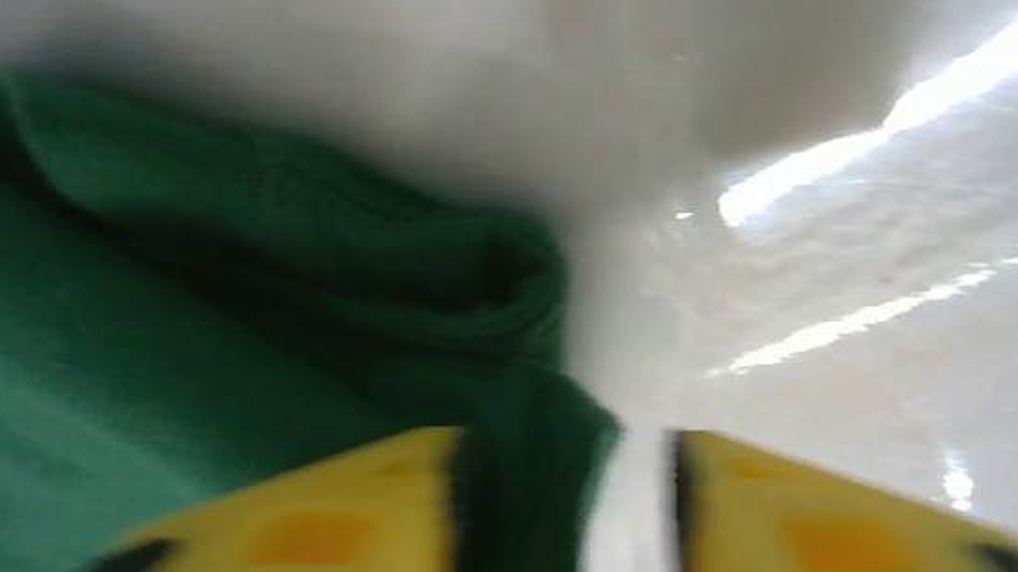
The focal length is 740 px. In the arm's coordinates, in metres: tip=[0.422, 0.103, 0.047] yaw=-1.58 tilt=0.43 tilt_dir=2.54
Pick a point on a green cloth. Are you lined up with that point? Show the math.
Green cloth: at (176, 249)
Where the gripper would land: (571, 464)
Gap right in the picture ≈ -0.061 m
Gap up in the picture ≈ 0.010 m
Picture right, in the arm's axes = (cos(yaw), sin(yaw)) = (cos(-1.58), sin(-1.58)) = (-0.009, -1.000)
Picture up, in the arm's axes = (-sin(yaw), cos(yaw)) = (1.000, -0.009)
Move = gap right × picture right + gap up × picture up = -0.061 × (-0.009, -1.000) + 0.010 × (1.000, -0.009) = (0.011, 0.061) m
New position = tip + move = (0.422, 0.103) + (0.011, 0.061) = (0.433, 0.164) m
Distance to move = √(0.011² + 0.061²) = 0.062 m
Lined up (within 0.02 m)? 0.062 ≥ 0.02, so no
